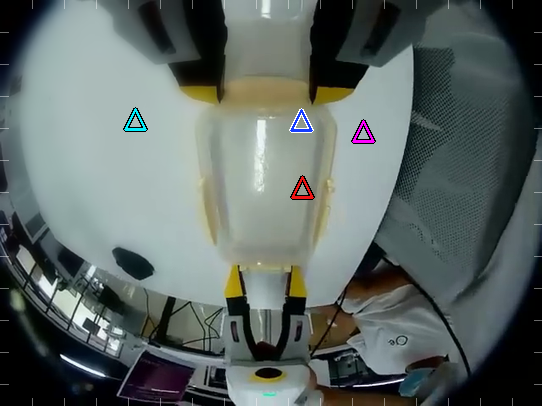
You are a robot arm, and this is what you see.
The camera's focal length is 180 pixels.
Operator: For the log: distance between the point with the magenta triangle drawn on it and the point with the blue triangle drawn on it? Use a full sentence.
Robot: Taking depth into account, the point with the magenta triangle drawn on it and the point with the blue triangle drawn on it are 6.9cm apart.
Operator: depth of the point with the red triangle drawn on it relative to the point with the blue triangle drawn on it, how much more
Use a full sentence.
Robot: Subtracting the depth of the point with the blue triangle drawn on it from that of the point with the red triangle drawn on it gives 3.5cm.
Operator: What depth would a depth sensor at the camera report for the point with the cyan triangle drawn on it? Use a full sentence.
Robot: The range from the camera to the point with the cyan triangle drawn on it is 14.6cm.
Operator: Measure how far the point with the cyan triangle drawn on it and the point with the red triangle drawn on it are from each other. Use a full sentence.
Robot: The point with the red triangle drawn on it lies at a distance from the point with the cyan triangle drawn on it of about 20.2cm.
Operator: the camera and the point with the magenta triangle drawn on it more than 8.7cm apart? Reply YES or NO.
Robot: YES
